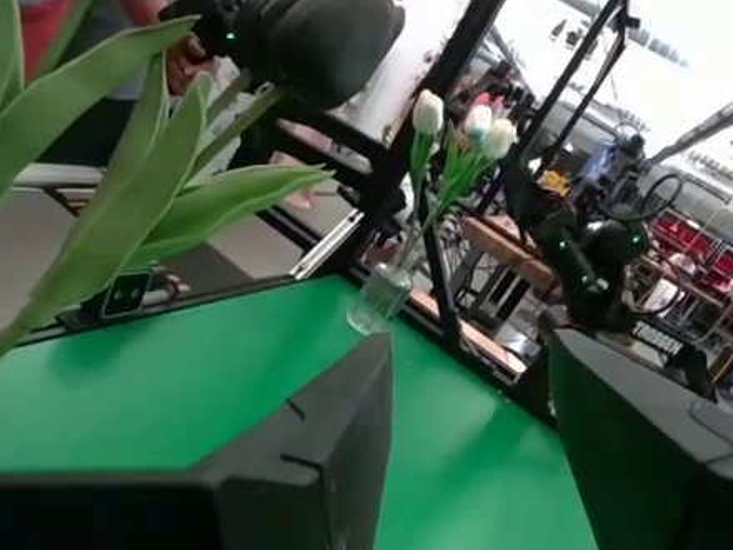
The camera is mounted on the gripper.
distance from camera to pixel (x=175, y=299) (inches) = 23.2
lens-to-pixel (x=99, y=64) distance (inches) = 7.2
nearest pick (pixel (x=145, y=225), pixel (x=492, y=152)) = pixel (x=145, y=225)
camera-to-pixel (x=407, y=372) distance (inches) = 27.9
